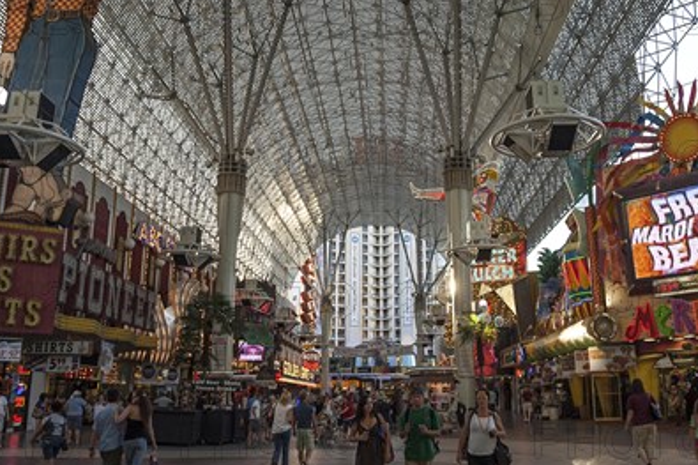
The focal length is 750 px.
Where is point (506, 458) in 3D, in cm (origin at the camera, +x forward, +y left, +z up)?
(790, -165, -237)

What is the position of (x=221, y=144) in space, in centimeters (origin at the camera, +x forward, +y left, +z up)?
(3348, 573, 399)

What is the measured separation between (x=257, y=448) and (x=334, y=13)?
34494 mm

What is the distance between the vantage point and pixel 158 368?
4050cm

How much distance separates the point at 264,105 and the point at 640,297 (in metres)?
36.8

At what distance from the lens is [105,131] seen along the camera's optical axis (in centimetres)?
4316

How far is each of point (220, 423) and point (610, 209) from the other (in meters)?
16.2

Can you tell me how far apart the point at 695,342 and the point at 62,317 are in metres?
22.6

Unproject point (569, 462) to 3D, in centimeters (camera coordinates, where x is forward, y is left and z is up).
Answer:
(1530, -449, -466)

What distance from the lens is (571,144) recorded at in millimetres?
13382

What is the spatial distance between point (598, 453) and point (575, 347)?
546 inches

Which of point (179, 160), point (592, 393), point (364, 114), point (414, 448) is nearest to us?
point (414, 448)

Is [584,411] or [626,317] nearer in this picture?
[626,317]

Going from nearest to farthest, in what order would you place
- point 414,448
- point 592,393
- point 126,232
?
point 414,448 → point 592,393 → point 126,232

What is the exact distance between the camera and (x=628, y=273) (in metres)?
26.8

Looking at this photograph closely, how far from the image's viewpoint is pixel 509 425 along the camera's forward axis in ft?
107

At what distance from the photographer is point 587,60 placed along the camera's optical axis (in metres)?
38.0

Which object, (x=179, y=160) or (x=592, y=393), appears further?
(x=179, y=160)

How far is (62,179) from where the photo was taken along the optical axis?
94.7ft

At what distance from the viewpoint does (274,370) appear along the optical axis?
60.8 metres

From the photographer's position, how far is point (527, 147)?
13.5 m

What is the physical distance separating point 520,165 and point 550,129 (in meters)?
50.8

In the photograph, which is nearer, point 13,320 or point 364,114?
point 13,320
